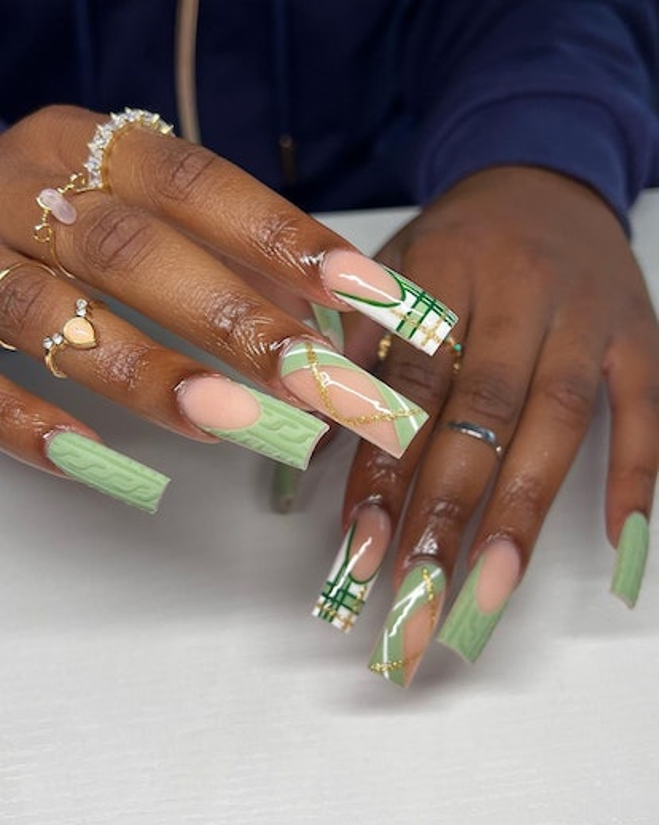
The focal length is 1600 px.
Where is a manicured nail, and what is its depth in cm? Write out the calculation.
Pixel: (250, 419)
Edges: (177, 389), (315, 445)
Span in pixels = √((315 − 177)² + (445 − 389)²) = 149 px
True span ≈ 3.3 cm
Depth = focal length × true span ÷ span in pixels = 1600 × 3.3 ÷ 149 = 35.4 cm
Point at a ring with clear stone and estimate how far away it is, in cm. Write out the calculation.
Pixel: (112, 136)
Edges: (86, 172), (152, 112)
Span in pixels = √((152 − 86)² + (172 − 112)²) = 89 px
True span ≈ 2.2 cm
Depth = focal length × true span ÷ span in pixels = 1600 × 2.2 ÷ 89 = 39.6 cm
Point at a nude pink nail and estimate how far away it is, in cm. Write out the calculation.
Pixel: (389, 298)
Edges: (325, 258), (446, 335)
Span in pixels = √((446 − 325)² + (335 − 258)²) = 143 px
True span ≈ 3.2 cm
Depth = focal length × true span ÷ span in pixels = 1600 × 3.2 ÷ 143 = 35.8 cm
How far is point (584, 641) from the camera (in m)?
0.380
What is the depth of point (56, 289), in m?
0.378
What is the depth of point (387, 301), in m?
0.359
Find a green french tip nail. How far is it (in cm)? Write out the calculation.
Pixel: (277, 432)
Edges: (202, 427), (319, 438)
Span in pixels = √((319 − 202)² + (438 − 427)²) = 118 px
True span ≈ 2.6 cm
Depth = focal length × true span ÷ span in pixels = 1600 × 2.6 ÷ 118 = 35.3 cm
